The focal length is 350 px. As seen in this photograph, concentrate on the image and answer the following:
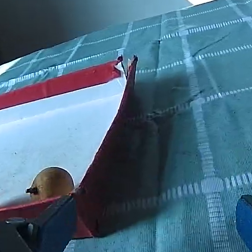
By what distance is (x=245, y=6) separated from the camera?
0.507m

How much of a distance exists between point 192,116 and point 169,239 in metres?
0.121

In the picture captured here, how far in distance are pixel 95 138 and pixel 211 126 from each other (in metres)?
0.097

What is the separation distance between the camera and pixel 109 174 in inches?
9.47

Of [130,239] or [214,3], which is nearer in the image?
[130,239]

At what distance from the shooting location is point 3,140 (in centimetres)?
35.3

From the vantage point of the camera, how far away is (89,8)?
3.807ft

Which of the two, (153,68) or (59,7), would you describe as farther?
(59,7)

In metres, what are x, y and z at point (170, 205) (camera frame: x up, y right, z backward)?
(-0.046, 0.025, -0.202)

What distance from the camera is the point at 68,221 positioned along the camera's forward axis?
4.97 inches

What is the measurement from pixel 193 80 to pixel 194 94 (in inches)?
1.28

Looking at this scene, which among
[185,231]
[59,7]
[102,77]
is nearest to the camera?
[185,231]

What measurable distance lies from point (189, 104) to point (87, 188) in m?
0.134

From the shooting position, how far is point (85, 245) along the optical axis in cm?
19.8

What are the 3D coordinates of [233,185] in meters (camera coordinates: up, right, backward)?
(-0.035, 0.062, -0.199)

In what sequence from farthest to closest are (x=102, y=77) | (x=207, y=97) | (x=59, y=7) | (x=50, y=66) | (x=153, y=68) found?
(x=59, y=7)
(x=50, y=66)
(x=153, y=68)
(x=102, y=77)
(x=207, y=97)

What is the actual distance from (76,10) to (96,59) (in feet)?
2.529

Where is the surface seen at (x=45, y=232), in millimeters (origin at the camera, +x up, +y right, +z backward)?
(-34, -26, -108)

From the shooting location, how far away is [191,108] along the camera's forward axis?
28.8 cm

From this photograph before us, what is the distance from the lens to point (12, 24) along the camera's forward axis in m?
1.300

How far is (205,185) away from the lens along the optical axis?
207 millimetres

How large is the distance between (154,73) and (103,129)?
10.4cm

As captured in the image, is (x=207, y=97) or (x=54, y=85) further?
(x=54, y=85)
